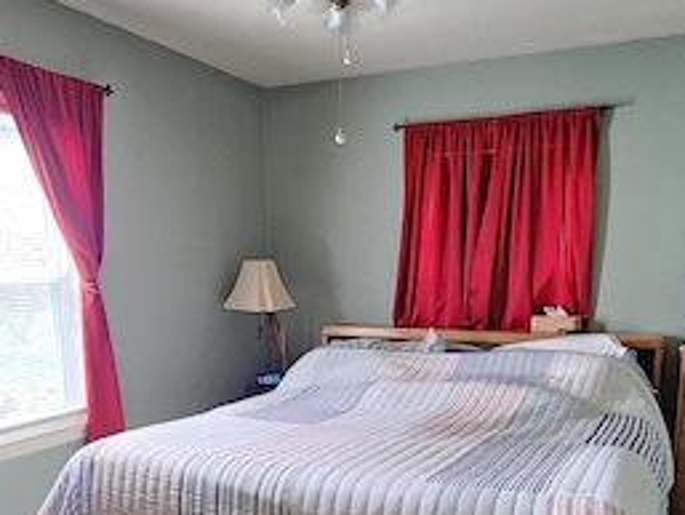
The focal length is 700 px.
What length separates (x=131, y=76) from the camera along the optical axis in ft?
11.6

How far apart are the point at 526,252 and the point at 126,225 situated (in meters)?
2.05

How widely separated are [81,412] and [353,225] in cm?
194

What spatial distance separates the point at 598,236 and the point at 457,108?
104 centimetres

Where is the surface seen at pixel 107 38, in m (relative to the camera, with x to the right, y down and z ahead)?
(-1.05, -0.93, 3.42)

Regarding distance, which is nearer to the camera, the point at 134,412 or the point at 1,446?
the point at 1,446

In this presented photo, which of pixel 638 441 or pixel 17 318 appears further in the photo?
pixel 17 318

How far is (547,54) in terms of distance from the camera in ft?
12.7

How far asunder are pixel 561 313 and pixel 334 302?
1.38 m

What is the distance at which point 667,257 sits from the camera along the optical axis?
358 cm

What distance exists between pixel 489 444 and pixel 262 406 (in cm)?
105

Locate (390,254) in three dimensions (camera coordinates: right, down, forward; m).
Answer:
(0.29, 0.03, 4.22)

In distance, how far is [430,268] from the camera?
13.1 feet

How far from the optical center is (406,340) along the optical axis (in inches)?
158

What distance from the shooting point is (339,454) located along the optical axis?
211 centimetres

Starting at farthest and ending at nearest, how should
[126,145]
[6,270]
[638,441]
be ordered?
[126,145], [6,270], [638,441]

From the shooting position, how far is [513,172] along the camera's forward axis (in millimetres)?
3858

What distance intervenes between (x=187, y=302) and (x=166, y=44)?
1.28 m

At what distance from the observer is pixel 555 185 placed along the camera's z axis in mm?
3772

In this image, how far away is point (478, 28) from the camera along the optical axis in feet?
11.6

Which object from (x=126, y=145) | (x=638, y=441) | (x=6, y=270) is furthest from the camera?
(x=126, y=145)

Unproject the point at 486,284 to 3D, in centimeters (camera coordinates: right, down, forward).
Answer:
(79, 18, 387)

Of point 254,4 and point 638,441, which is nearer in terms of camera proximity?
point 638,441
